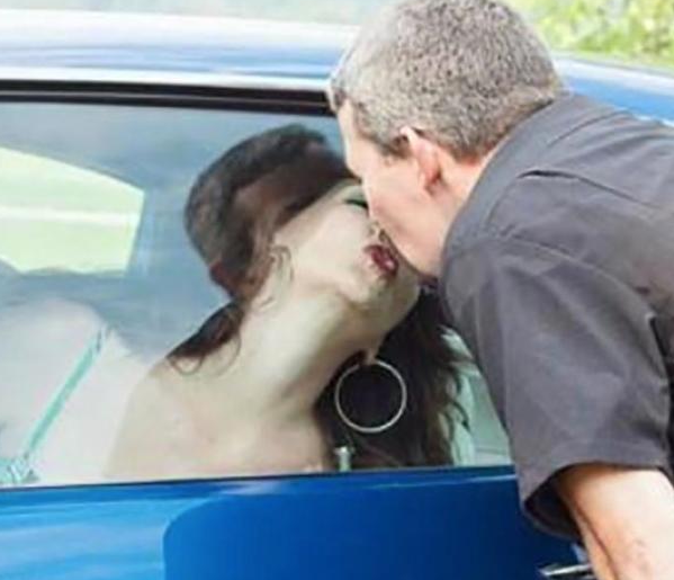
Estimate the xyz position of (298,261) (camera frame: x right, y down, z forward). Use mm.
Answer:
(-49, -36, 4347)

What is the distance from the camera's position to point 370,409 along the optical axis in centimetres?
431

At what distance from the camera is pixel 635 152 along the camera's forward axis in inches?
142

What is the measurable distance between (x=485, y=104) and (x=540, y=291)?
366mm

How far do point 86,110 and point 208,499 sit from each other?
56 centimetres

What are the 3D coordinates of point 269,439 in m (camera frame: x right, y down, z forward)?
(-0.08, 0.18, 4.14)

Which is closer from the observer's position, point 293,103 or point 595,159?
point 595,159

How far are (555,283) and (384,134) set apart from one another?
1.36 ft

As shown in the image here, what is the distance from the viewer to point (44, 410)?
403 centimetres

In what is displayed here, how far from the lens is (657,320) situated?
3.40 meters

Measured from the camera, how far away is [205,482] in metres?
3.93

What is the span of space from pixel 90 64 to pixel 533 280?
3.09 feet

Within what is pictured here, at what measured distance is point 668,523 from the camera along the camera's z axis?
3.33 meters

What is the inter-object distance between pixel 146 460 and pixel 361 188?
49 centimetres

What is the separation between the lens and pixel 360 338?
434 centimetres

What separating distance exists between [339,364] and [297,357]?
6 cm

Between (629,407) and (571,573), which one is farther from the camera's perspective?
(571,573)

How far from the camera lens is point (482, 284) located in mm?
3419

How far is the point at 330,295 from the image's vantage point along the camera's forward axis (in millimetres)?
4333

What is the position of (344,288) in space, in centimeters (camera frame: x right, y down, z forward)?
(1, 0, 433)
